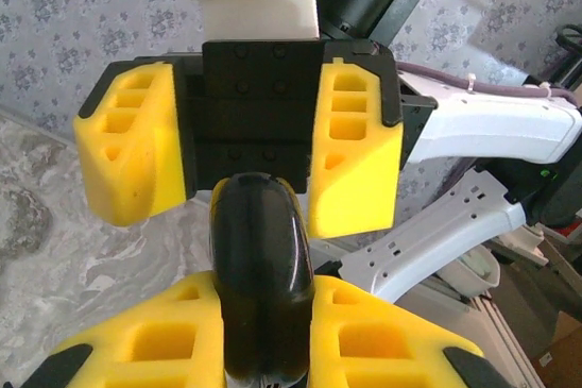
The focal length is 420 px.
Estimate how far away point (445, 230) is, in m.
0.430
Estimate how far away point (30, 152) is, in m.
0.610
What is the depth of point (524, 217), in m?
0.412
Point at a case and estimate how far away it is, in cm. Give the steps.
Pixel: (257, 274)
Opposite edges: (216, 292), (313, 279)
Apparent span = √((313 - 216)² + (292 - 279)²) = 98 px
Real span ≈ 1.8 cm
Distance from the camera = focal length × real span / apparent span = 420 × 1.8 / 98 = 7.7 cm
